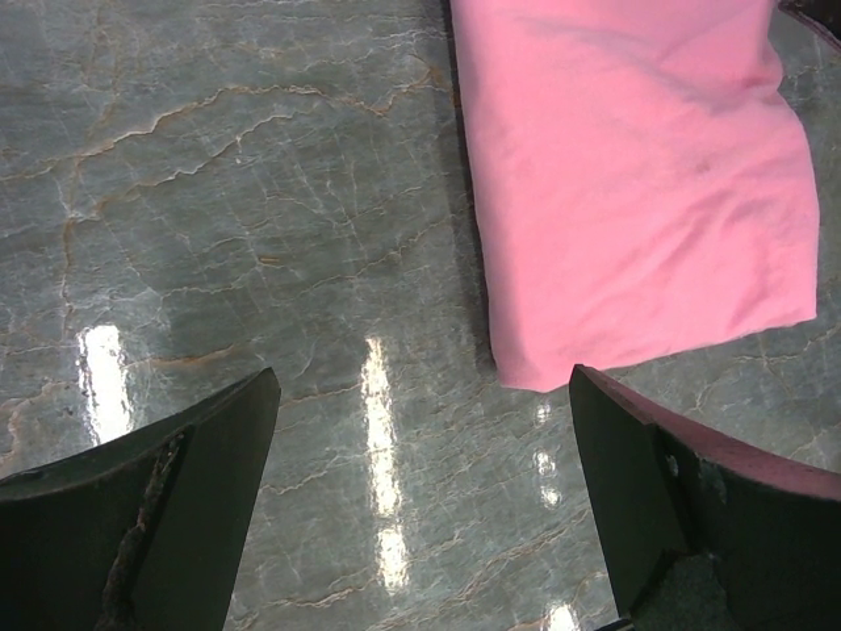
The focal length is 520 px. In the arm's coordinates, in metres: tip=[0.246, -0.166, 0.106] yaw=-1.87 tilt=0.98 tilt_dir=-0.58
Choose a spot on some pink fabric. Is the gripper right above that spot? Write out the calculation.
Pink fabric: pixel (647, 200)
Spot straight below the gripper: (343, 367)
Gap right in the image ≈ 0.141 m
Gap up in the image ≈ 0.081 m
Image right, in the arm's axes = (cos(yaw), sin(yaw)) = (cos(-1.87), sin(-1.87)) = (-0.295, -0.956)
Image up, in the arm's axes = (-sin(yaw), cos(yaw)) = (0.956, -0.295)
Move = gap right × image right + gap up × image up = 0.141 × (-0.295, -0.956) + 0.081 × (0.956, -0.295) = (0.036, -0.159) m
Target = tip + move = (0.246, -0.166) + (0.036, -0.159) = (0.282, -0.325) m
Distance to move = √(0.036² + (-0.159)²) = 0.163 m
Lined up (within 0.02 m)? 0.163 ≥ 0.02, so no
